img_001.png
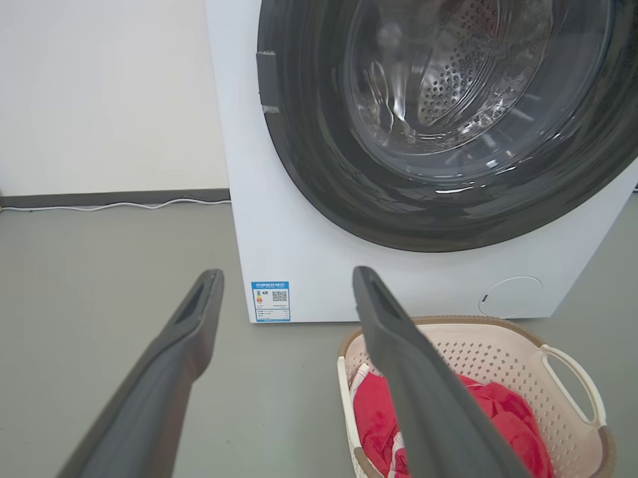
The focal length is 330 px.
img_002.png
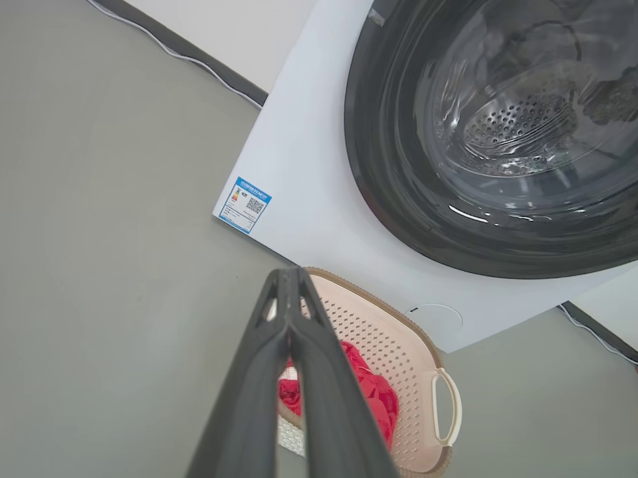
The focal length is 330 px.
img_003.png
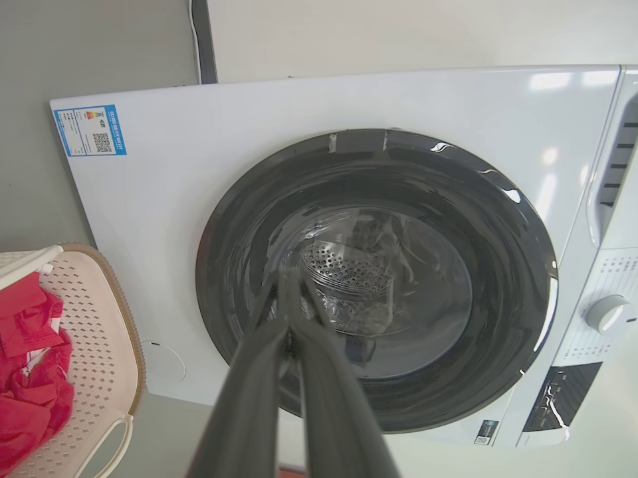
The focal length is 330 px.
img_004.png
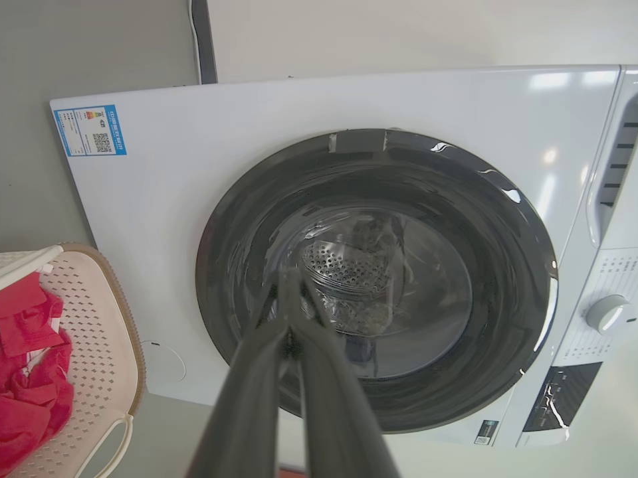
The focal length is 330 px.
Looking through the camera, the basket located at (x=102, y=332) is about 45 centimeters away.
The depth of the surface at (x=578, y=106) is 38 centimeters.
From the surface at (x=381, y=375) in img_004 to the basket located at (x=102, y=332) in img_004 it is 43 centimeters.
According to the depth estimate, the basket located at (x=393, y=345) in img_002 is 56 centimeters from the camera.
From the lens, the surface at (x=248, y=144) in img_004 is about 42 centimeters away.
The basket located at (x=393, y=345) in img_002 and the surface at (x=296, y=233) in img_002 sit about 25 centimeters from each other.
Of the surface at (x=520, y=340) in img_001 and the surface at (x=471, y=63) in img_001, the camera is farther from the surface at (x=520, y=340) in img_001.
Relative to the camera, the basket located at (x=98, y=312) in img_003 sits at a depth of 44 centimeters.
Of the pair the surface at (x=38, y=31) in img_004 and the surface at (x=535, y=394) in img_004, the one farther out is the surface at (x=535, y=394) in img_004.
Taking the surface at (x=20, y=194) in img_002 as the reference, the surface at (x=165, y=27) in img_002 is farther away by 46 centimeters.
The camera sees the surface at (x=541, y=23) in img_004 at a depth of 66 centimeters.
